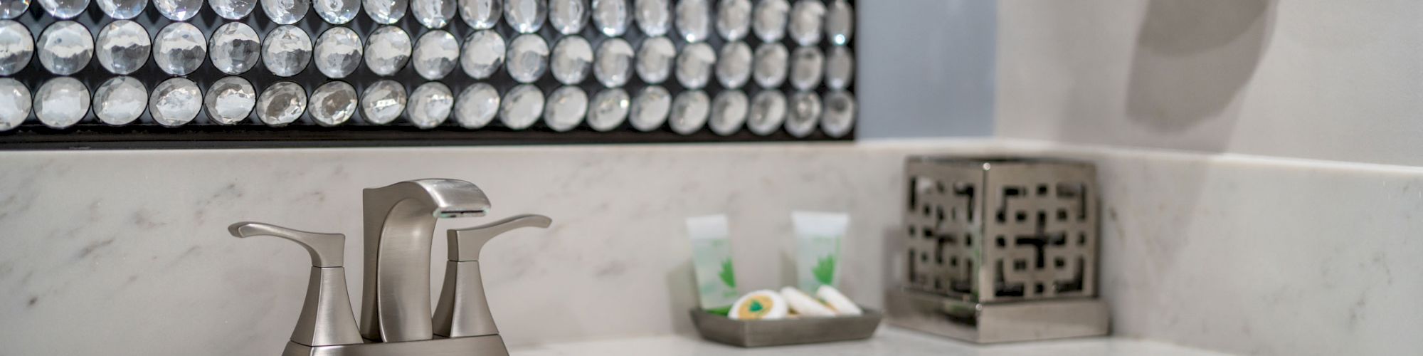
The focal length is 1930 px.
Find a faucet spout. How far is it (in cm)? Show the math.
Position in the image: (405, 252)
Endpoints: (377, 340), (430, 179)
Span in the image = √((430 - 377)² + (340 - 179)²) = 169 px
Actual span ≈ 10.5 cm
Depth = focal length · actual span / span in the image = 1930 · 10.5 / 169 = 119.9 cm
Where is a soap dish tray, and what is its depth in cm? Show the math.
Position in the image: (785, 329)
Endpoints: (697, 330), (878, 326)
Span in the image = √((878 - 697)² + (330 - 326)²) = 181 px
Actual span ≈ 12.6 cm
Depth = focal length · actual span / span in the image = 1930 · 12.6 / 181 = 134.4 cm
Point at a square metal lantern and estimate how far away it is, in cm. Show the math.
Position in the image: (997, 250)
Endpoints: (903, 245), (1094, 253)
Span in the image = √((1094 - 903)² + (253 - 245)²) = 191 px
Actual span ≈ 13.7 cm
Depth = focal length · actual span / span in the image = 1930 · 13.7 / 191 = 138.4 cm
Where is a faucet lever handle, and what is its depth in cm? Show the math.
Position in the image: (319, 288)
Endpoints: (287, 228), (340, 343)
Span in the image = √((340 - 287)² + (343 - 228)²) = 127 px
Actual span ≈ 7.7 cm
Depth = focal length · actual span / span in the image = 1930 · 7.7 / 127 = 117.0 cm
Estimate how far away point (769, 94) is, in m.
1.411
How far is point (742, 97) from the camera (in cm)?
140.0
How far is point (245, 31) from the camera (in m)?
1.222
